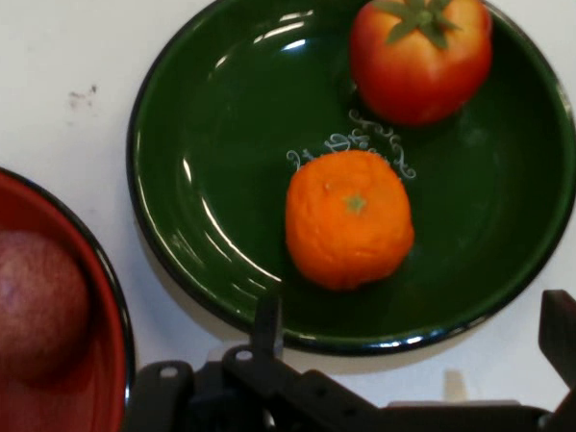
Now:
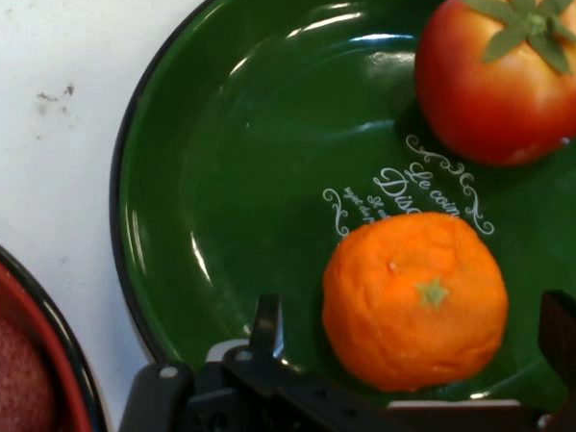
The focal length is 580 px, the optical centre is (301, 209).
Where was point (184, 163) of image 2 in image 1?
[180, 135]
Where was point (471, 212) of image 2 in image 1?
[398, 162]
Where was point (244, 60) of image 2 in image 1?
[224, 59]
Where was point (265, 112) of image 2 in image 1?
[242, 97]
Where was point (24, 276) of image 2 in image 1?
[68, 211]
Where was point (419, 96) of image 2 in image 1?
[352, 77]
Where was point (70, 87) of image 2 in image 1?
[94, 87]
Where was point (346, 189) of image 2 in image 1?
[304, 150]
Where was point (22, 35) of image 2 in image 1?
[55, 50]
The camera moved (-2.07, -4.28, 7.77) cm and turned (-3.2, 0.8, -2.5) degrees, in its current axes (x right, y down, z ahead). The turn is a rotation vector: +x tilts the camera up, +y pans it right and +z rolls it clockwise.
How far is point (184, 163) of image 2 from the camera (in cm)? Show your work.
Match in image 1: (180, 135)
Lens distortion: small
With the camera's turn undone = (180, 135) rotated by (3.2, -0.8, 2.5) degrees = (174, 96)
Parallax in y = 96 - 163 = -67 px
Pixels from centre = 96 - 209 = -113 px
Depth = (focal length · move down - pixels from centre · move ahead) / parallax = (580 · (-4.28) - (-113) · 7.77) / (-67) = (-2482.4 - (-878.01)) / (-67) = -1604.39 / (-67) = 23.9 cm
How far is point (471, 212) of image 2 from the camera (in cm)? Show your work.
Match in image 1: (398, 162)
Lens distortion: small
With the camera's turn undone = (398, 162) rotated by (3.2, -0.8, 2.5) degrees = (393, 133)
Parallax in y = 133 - 212 = -79 px
Pixels from centre = 133 - 209 = -76 px
Depth = (focal length · move down - pixels from centre · move ahead) / parallax = (580 · (-4.28) - (-76) · 7.77) / (-79) = (-2482.4 - (-590.52)) / (-79) = -1891.88 / (-79) = 23.9 cm
